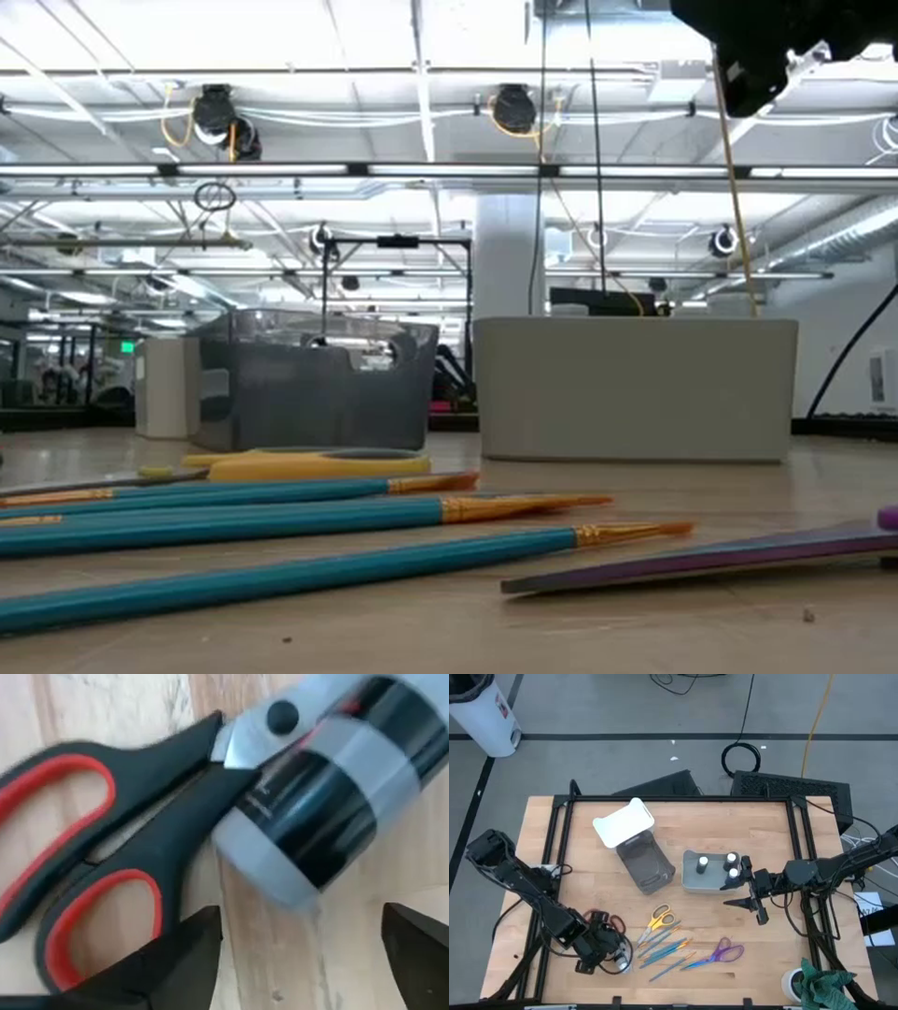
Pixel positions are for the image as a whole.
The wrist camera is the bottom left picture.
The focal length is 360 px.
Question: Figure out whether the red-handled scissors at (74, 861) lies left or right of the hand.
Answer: left

